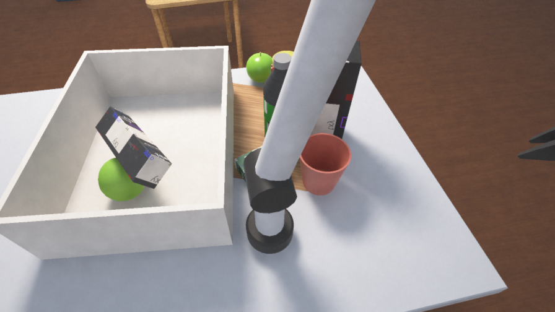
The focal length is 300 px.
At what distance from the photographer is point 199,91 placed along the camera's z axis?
0.734 metres

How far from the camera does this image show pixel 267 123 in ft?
1.926

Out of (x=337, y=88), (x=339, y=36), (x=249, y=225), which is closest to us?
(x=339, y=36)

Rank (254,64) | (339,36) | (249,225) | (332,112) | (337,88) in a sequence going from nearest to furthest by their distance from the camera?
(339,36) < (249,225) < (337,88) < (332,112) < (254,64)

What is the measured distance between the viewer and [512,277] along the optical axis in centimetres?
107.0

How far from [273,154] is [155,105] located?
482mm

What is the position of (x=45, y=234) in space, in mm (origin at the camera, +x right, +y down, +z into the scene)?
(-319, 108, 417)

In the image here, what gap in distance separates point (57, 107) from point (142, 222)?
286 mm

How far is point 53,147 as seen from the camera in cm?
51.0

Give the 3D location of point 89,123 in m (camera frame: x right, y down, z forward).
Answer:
(-0.387, -0.067, 0.624)

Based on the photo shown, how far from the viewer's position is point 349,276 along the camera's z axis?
469 mm

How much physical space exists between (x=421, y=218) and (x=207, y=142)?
43.6 cm

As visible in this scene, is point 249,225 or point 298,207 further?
point 298,207

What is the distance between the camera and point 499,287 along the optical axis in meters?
0.461

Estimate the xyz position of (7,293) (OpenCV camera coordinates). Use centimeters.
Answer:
(-39.8, 20.2, 44.7)

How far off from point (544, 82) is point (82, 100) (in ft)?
7.610

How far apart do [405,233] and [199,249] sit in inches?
13.60

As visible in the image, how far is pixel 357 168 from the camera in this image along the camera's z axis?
0.602 meters

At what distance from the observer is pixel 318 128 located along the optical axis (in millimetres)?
594

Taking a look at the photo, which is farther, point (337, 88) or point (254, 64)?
point (254, 64)

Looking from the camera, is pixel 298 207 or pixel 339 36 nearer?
pixel 339 36

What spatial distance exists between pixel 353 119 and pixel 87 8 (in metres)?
2.515

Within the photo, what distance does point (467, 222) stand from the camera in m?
1.203
